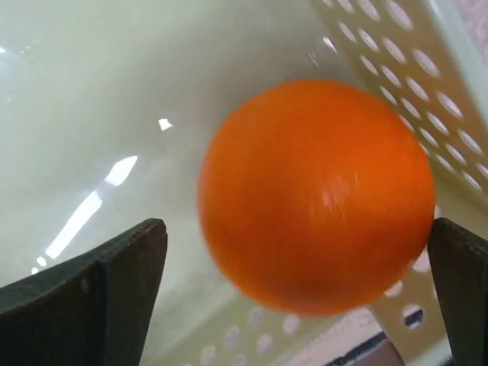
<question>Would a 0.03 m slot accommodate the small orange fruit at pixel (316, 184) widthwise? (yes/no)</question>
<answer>no</answer>
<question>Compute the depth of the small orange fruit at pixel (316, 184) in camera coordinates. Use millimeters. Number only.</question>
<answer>122</answer>
